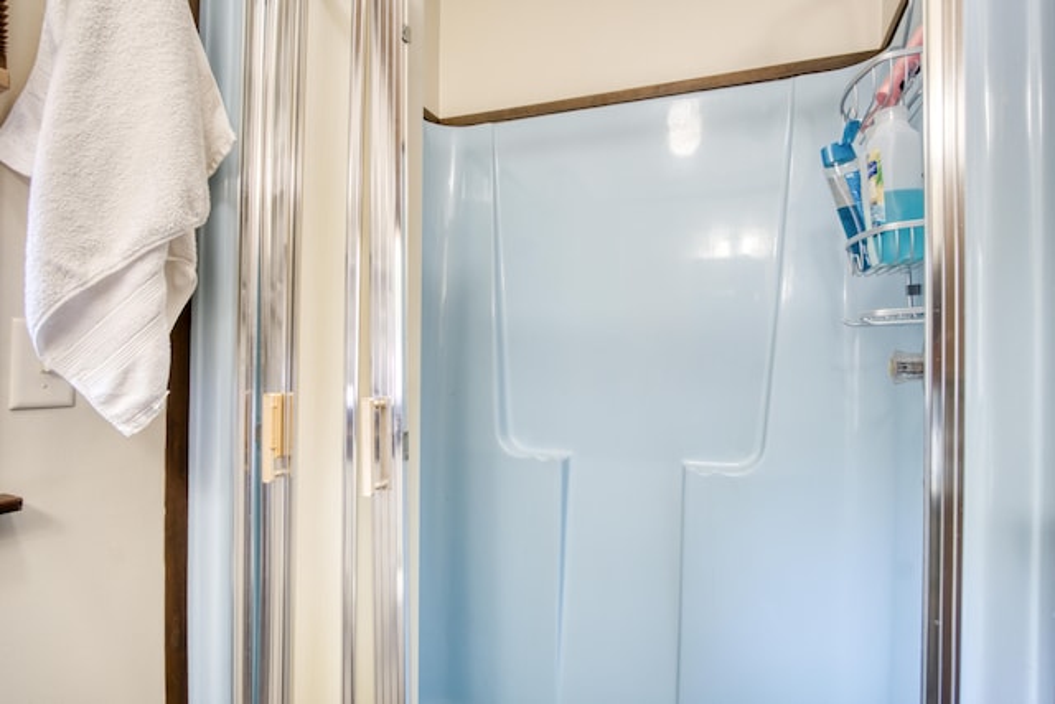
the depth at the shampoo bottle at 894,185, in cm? 86.6 centimetres
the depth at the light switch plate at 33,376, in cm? 69.8 centimetres
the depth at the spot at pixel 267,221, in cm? 79.7 centimetres
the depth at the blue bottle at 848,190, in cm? 95.9 centimetres
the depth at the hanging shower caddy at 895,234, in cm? 87.8 centimetres
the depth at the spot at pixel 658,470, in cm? 129.0 centimetres
